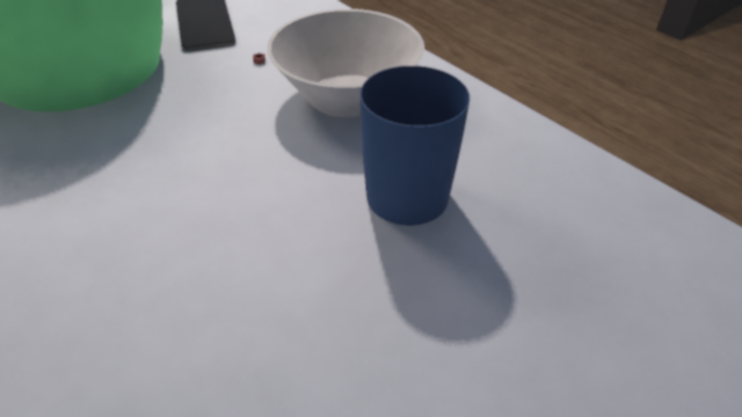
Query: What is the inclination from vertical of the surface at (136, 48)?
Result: 11 degrees.
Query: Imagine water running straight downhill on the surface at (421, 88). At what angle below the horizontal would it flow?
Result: 88 degrees.
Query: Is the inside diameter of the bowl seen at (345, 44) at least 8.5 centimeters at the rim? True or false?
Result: True.
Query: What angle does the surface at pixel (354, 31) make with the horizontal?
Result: 58 degrees.
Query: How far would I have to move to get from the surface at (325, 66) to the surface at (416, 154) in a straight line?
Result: 29.5 centimeters.
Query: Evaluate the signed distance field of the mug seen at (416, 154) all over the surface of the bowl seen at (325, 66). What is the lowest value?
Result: 2.7 centimeters.
